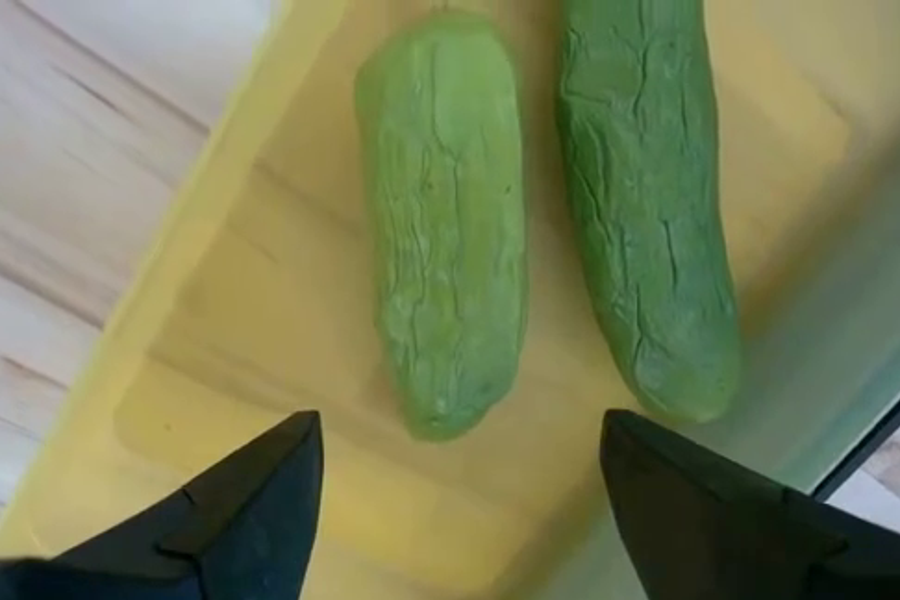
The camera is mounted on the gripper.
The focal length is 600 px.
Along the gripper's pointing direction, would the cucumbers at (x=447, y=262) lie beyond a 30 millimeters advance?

Yes

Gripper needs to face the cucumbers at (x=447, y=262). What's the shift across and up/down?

0 millimeters to the left, 18 millimeters up

